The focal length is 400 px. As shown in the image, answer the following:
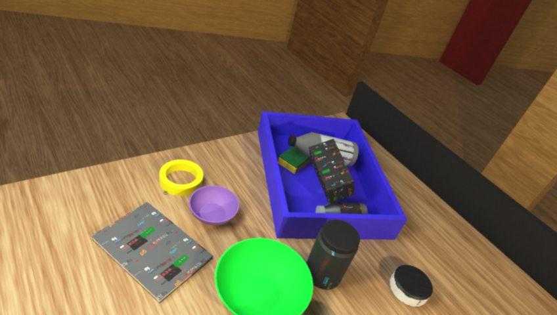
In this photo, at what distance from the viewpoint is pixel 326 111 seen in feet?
8.830

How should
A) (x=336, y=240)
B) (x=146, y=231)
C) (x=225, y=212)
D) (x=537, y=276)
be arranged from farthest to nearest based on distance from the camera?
(x=537, y=276) > (x=225, y=212) > (x=146, y=231) > (x=336, y=240)

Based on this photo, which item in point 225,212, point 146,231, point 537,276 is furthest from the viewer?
point 537,276

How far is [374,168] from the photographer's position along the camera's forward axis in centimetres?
106.4

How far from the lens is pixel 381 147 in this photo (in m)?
1.266

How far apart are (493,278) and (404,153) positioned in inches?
17.40

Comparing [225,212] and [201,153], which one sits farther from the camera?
[201,153]

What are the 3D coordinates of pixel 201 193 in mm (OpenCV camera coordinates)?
(-180, 83, 920)

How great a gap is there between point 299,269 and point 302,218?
11.3cm

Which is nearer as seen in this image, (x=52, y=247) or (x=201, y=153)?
(x=52, y=247)

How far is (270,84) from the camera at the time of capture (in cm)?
281.4

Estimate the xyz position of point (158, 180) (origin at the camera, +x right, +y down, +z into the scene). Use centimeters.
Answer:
(-29.1, 5.5, 95.9)

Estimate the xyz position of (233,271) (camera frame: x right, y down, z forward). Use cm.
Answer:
(-9.0, 22.8, 79.0)

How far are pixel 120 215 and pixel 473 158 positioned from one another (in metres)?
2.418

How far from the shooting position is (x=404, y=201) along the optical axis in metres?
1.088

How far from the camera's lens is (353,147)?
42.91 inches

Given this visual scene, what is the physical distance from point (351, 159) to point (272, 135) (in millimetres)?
250

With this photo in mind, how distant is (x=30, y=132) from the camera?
195.6 centimetres

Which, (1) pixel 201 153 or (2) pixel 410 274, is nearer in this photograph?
(2) pixel 410 274

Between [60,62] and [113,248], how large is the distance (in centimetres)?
214.8

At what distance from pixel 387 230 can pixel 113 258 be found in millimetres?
606

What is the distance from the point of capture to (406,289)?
82.1 centimetres

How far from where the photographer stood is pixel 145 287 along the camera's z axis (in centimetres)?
73.8
